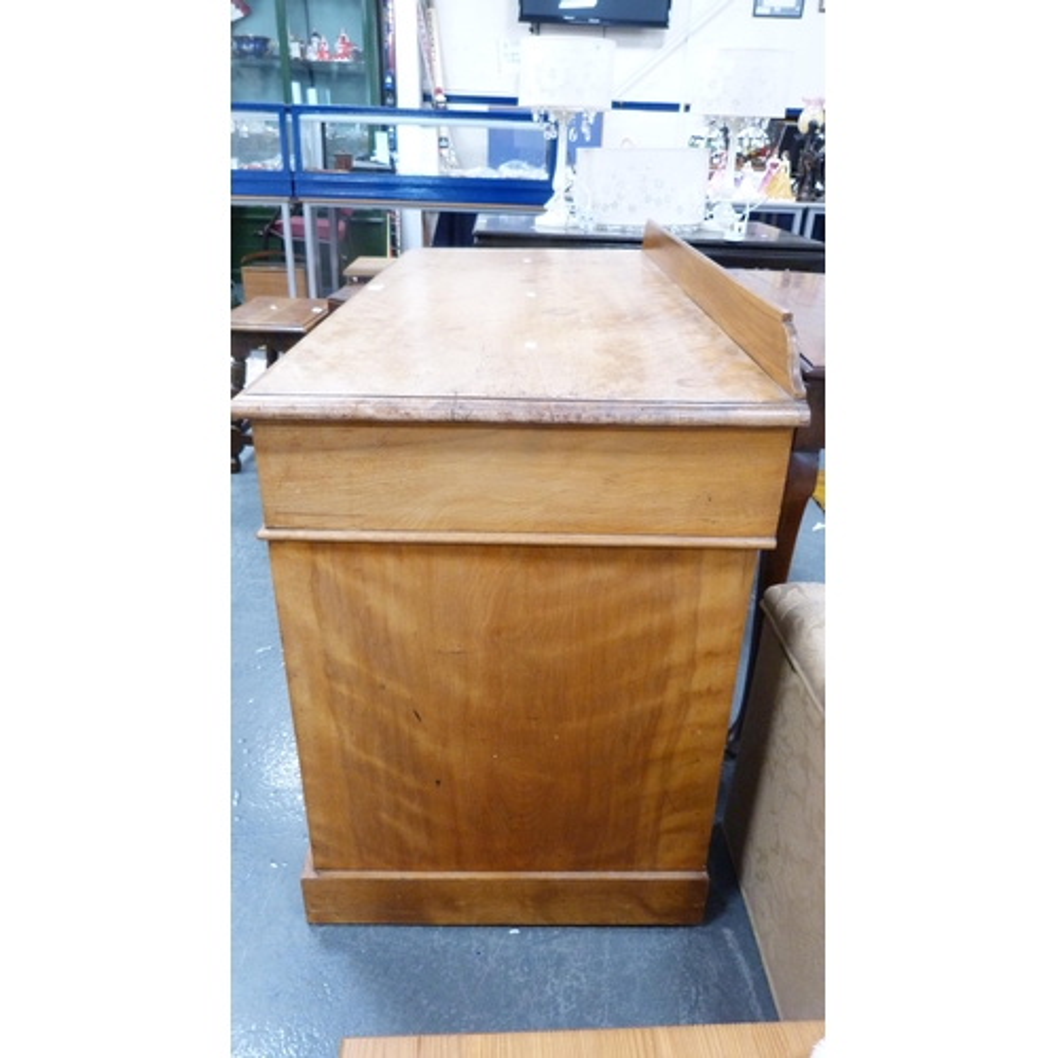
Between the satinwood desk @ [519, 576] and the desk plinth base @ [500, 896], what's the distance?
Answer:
1.7ft
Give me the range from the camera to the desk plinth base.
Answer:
5.0ft
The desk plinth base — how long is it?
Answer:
1.8ft
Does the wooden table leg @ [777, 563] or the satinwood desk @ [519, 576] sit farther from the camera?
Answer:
The wooden table leg
